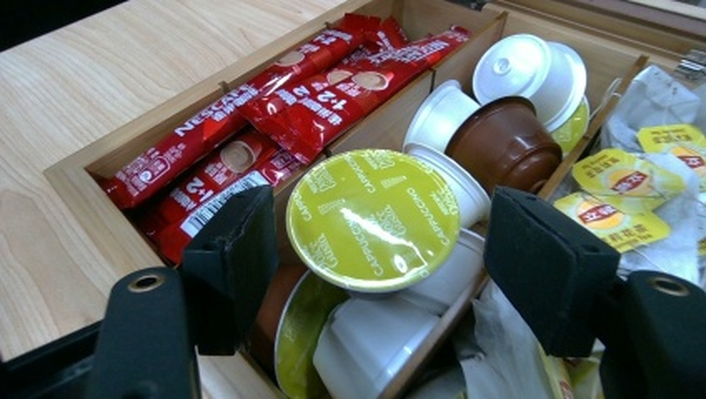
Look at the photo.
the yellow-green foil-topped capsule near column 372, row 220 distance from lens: 108 mm
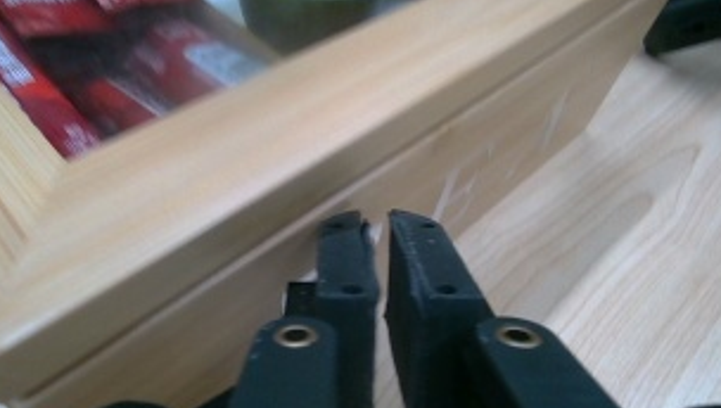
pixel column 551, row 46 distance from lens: 137 mm
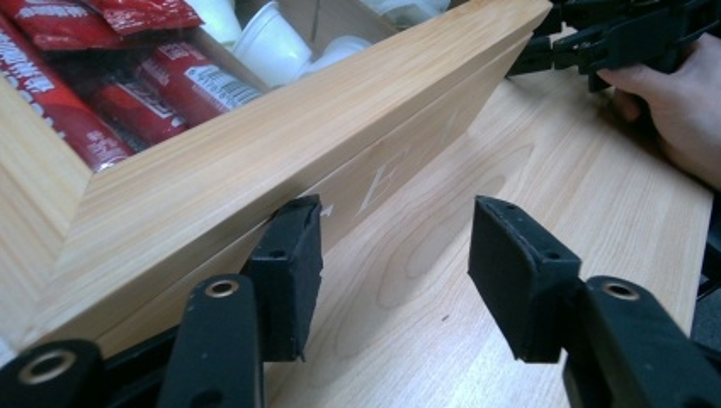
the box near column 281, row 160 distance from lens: 88 mm
